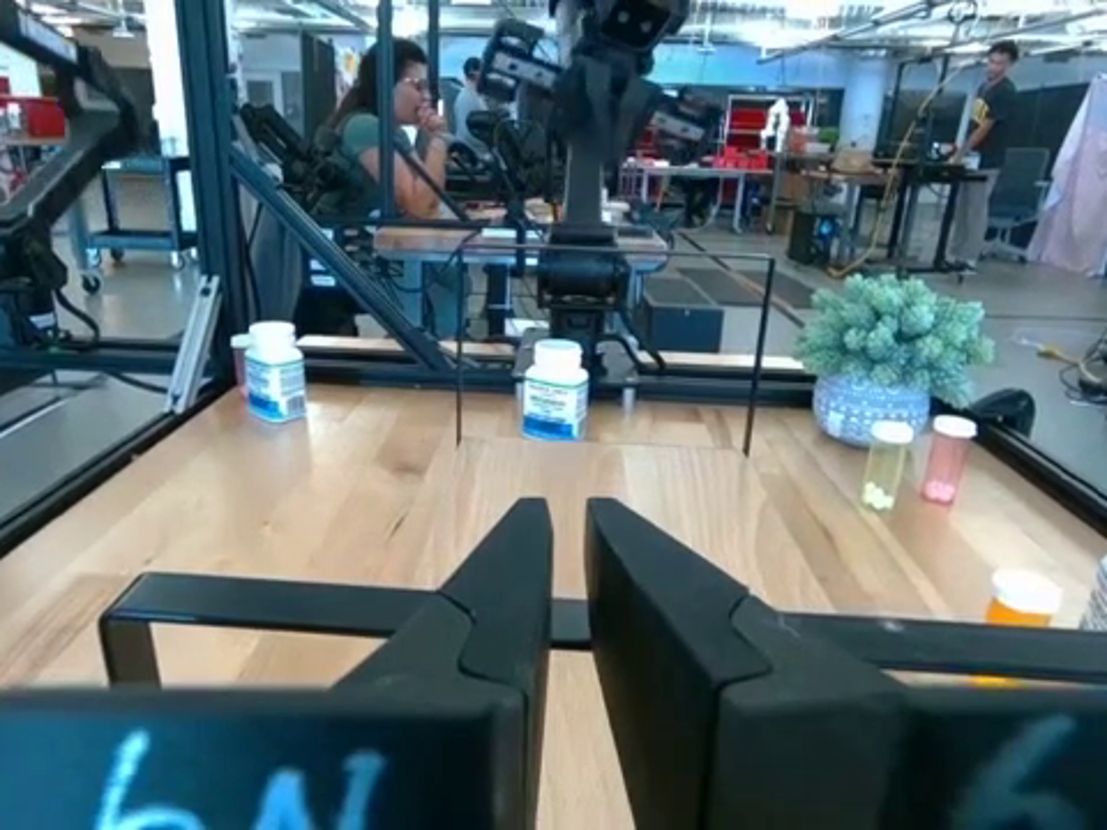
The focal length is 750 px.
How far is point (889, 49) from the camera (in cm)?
400.4
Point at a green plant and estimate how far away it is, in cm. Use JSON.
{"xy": [893, 335], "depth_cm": 60.2}
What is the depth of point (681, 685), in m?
0.070
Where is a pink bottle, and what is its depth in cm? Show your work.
Location: (955, 429)
Endpoints: (940, 501), (956, 417)
Size in pixels = sqrt((956 - 940)^2 + (501 - 417)^2) = 86 px
Physical size ≈ 6.5 cm
Depth = focal length * physical size / size in pixels = 750 * 6.5 / 86 = 56.7 cm
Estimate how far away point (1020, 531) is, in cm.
51.4
